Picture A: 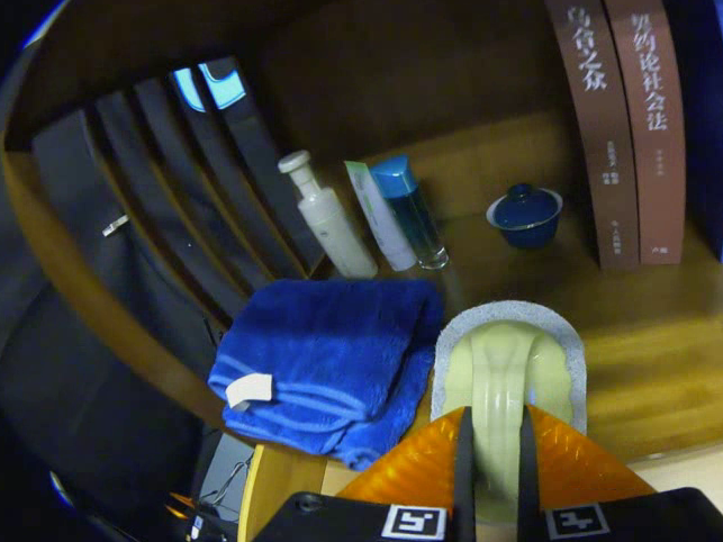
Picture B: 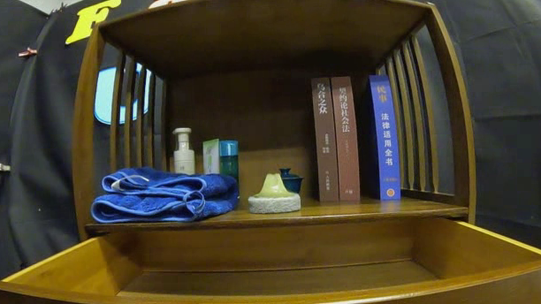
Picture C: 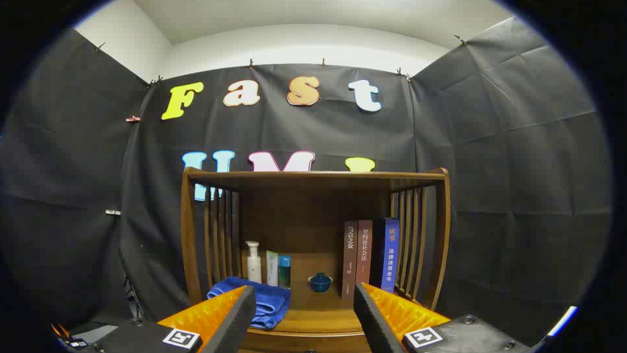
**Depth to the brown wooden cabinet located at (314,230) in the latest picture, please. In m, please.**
0.716 m

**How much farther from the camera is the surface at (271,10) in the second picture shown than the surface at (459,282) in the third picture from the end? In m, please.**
0.086 m

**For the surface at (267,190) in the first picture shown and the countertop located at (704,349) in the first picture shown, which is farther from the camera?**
the surface at (267,190) in the first picture shown

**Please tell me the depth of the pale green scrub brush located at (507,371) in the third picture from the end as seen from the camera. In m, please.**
0.125 m

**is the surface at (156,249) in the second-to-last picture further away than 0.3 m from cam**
yes

